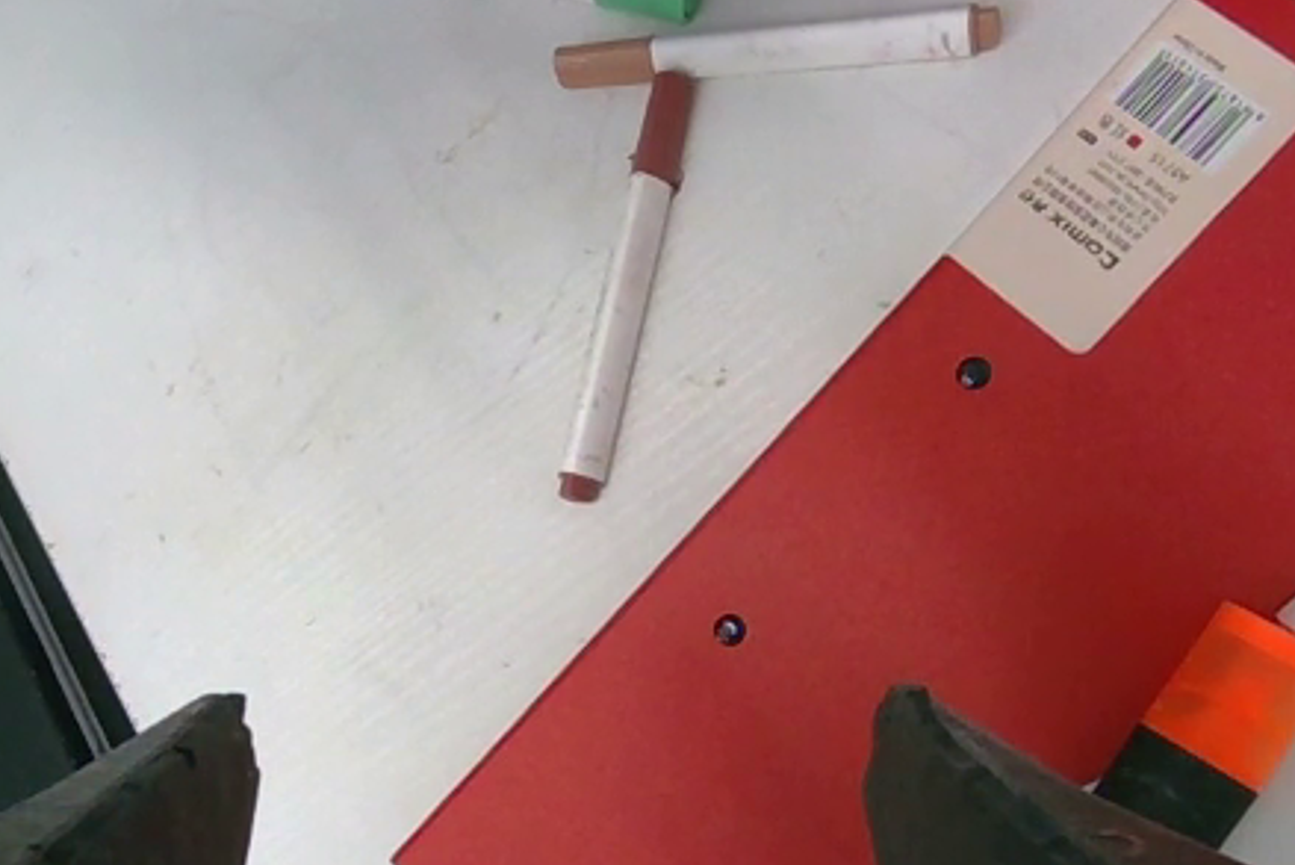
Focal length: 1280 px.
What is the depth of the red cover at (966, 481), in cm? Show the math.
Actual size: about 10.4 cm
Endpoints: (853, 358), (1154, 686)
Apparent size = sqrt((1154 - 853)^2 + (686 - 358)^2) = 445 px
Depth = focal length * actual size / apparent size = 1280 * 10.4 / 445 = 29.9 cm
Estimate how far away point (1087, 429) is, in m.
0.296
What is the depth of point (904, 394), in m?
0.311
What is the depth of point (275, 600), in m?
0.392
